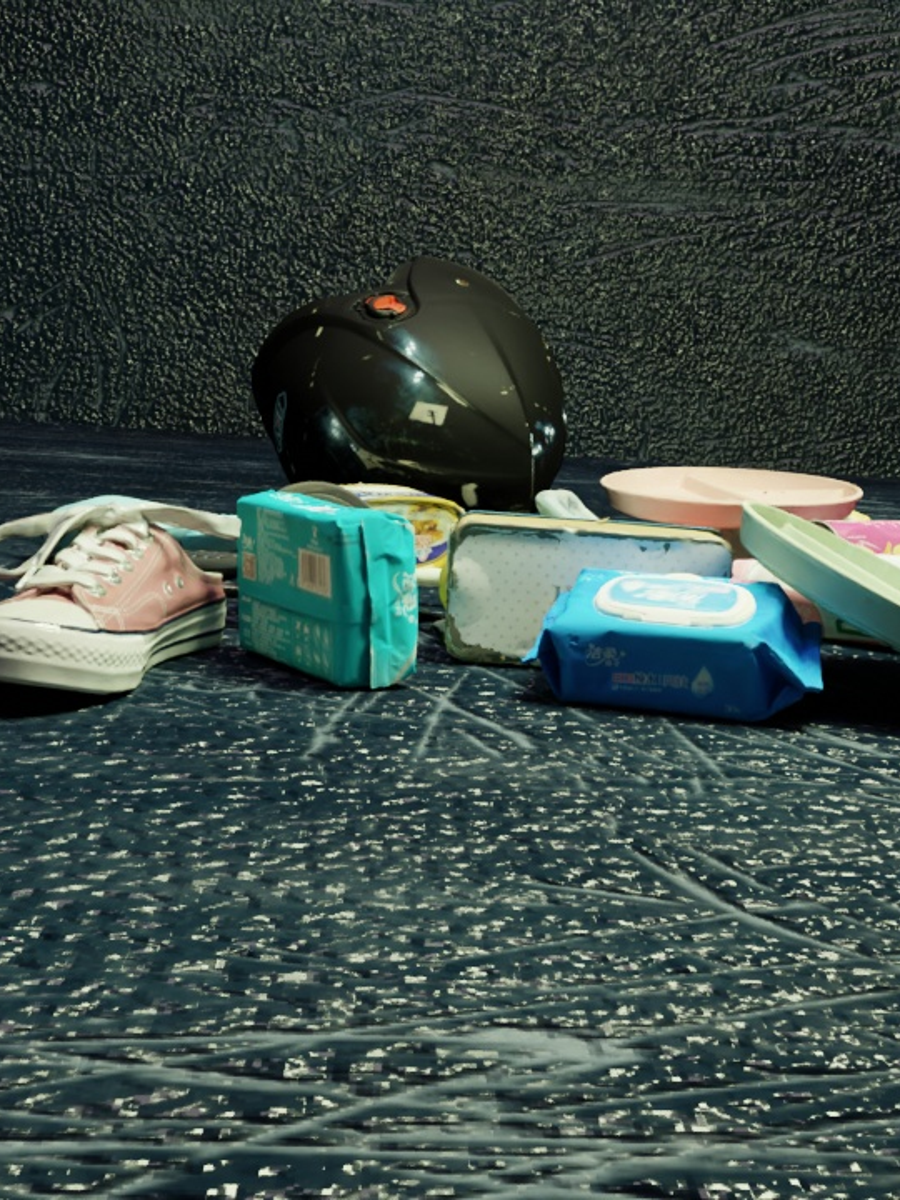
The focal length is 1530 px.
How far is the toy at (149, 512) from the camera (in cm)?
116.6
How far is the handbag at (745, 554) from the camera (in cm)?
142.6
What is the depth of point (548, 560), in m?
0.879
